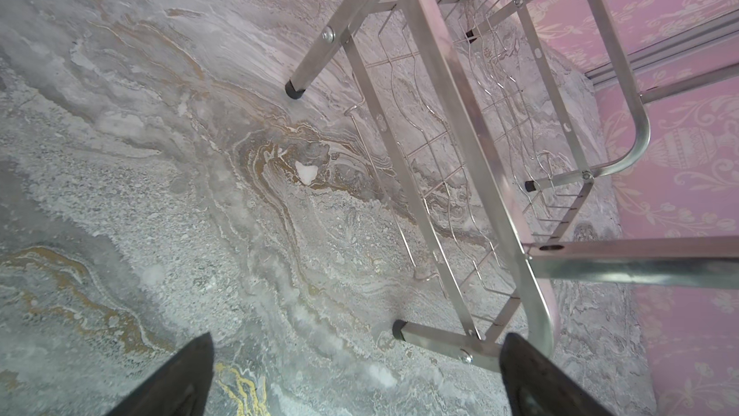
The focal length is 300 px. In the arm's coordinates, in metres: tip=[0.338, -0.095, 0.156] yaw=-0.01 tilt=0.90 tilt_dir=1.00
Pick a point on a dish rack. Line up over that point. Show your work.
Dish rack: at (647, 264)
Spot straight below the gripper: (245, 303)
Offset right in the picture ≈ 0.101 m
Offset up in the picture ≈ 0.024 m
Picture right, in the arm's axes = (cos(yaw), sin(yaw)) = (cos(-0.01), sin(-0.01)) = (1.000, -0.010)
Picture up, in the arm's axes = (-sin(yaw), cos(yaw)) = (0.010, 1.000)
Move = offset right × picture right + offset up × picture up = 0.101 × (1.000, -0.010) + 0.024 × (0.010, 1.000) = (0.101, 0.023) m
Goal = tip + move = (0.338, -0.095) + (0.101, 0.023) = (0.439, -0.072) m
Distance to move = √(0.101² + 0.023²) = 0.104 m
Lined up already (within 0.02 m)? 0.104 ≥ 0.02, so no
